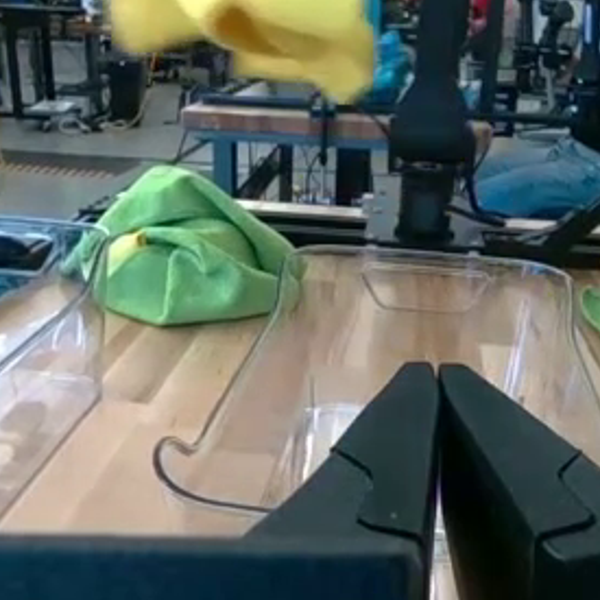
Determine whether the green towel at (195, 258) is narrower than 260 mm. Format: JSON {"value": true}
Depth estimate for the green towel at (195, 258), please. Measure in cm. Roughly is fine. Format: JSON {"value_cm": 57}
